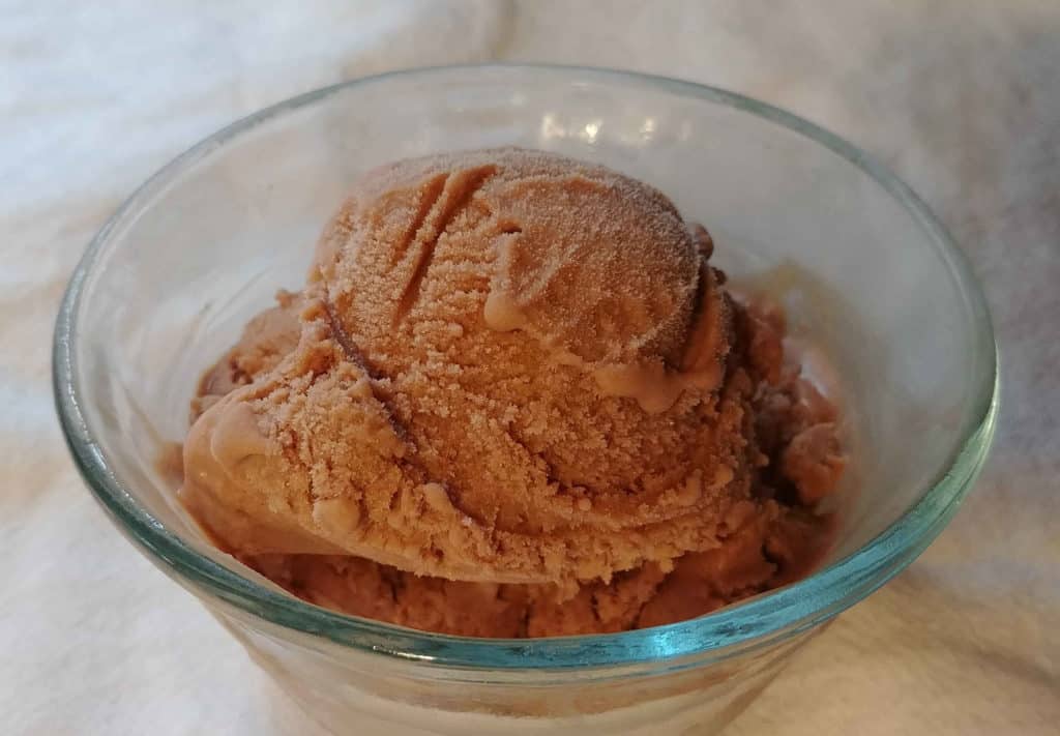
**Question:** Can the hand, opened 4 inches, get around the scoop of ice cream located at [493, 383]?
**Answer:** yes

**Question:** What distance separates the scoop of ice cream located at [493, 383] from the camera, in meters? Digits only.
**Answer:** 0.170

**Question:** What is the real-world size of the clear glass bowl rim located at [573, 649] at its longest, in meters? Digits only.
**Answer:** 0.093

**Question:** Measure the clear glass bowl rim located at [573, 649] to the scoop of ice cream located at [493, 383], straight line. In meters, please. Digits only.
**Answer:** 0.038

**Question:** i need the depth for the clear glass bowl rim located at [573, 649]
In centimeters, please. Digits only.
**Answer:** 14.2

